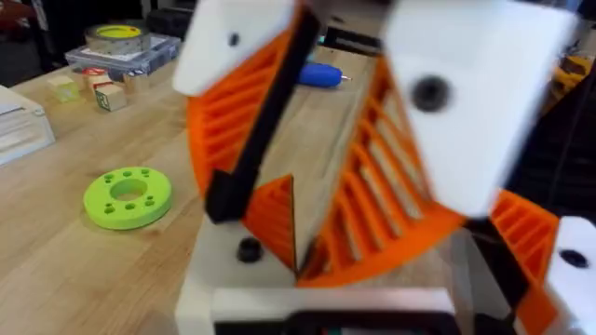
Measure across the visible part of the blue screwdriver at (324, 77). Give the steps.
Actual size ≈ 4.4 cm
Edges: (323, 86), (326, 64)
Size in pixels = √((326 - 323)² + (86 - 64)²) = 22 px
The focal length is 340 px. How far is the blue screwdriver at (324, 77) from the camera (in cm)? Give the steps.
Distance = focal length · actual size / size in pixels = 340 · 4.4 / 22 = 68.0 cm
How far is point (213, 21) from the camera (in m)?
0.149
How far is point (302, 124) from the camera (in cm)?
57.7
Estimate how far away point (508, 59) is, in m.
0.092
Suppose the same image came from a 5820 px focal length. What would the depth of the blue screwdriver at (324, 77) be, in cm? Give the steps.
Distance = focal length · actual size / size in pixels = 5820 · 4.4 / 22 = 1164.0 cm
